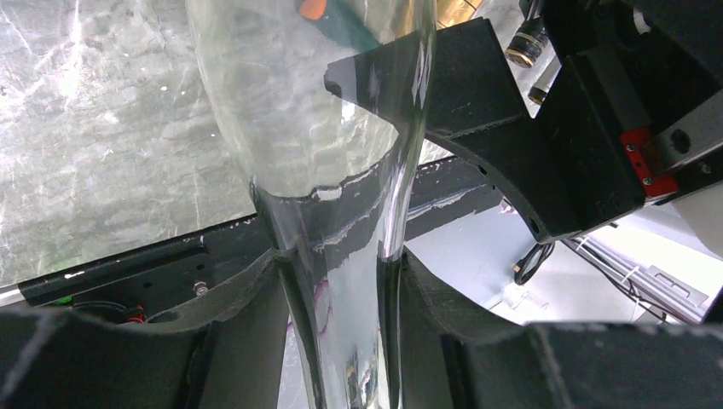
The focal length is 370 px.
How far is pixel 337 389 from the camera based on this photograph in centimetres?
12.2

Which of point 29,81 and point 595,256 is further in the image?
point 595,256

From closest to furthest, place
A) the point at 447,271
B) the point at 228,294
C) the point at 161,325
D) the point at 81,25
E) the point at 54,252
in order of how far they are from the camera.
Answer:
the point at 161,325
the point at 228,294
the point at 81,25
the point at 54,252
the point at 447,271

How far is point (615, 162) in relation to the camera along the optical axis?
0.335 ft

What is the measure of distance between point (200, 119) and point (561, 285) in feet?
3.13

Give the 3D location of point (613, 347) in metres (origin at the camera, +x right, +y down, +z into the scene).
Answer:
(0.022, 0.012, 0.032)

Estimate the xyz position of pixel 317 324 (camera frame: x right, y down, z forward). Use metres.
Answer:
(-0.014, 0.039, 0.121)

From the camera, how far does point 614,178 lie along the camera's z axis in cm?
10.5

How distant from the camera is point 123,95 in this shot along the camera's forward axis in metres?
0.21

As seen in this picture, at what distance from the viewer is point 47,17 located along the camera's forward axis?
0.18 m

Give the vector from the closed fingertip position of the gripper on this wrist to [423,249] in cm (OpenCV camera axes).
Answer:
(9.9, 4.5, 39.6)

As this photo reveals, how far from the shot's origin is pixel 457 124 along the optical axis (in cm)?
14.9

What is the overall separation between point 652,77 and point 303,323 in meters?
0.12

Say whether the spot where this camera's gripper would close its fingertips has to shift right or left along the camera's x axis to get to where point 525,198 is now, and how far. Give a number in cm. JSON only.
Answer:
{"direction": "right", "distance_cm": 6.9}

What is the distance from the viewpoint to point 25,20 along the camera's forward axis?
17.2 centimetres

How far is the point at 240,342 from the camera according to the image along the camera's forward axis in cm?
8.0

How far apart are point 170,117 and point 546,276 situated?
0.97m

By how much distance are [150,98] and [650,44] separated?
24.1cm

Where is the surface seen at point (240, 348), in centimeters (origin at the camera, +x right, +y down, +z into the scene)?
(-2.7, 3.2, 8.1)

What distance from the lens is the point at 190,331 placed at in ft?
0.19

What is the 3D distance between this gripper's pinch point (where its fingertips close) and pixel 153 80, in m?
0.16

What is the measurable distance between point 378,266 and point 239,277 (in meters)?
0.05

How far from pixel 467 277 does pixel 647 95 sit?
677mm

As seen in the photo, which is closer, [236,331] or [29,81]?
[236,331]

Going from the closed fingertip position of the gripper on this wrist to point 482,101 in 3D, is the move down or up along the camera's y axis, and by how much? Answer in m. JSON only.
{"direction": "up", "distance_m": 0.060}

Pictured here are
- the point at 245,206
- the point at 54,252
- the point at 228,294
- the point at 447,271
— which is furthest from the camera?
the point at 447,271

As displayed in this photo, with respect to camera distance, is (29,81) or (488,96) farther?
(29,81)
